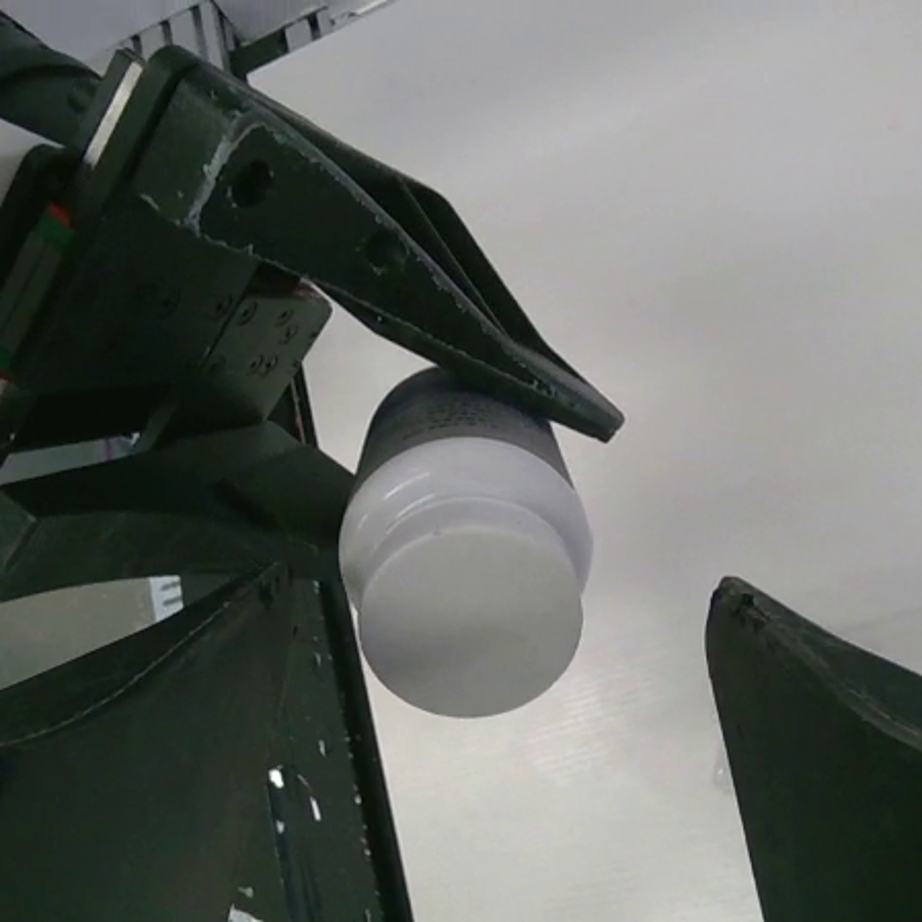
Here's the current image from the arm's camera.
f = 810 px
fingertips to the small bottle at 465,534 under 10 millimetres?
No.
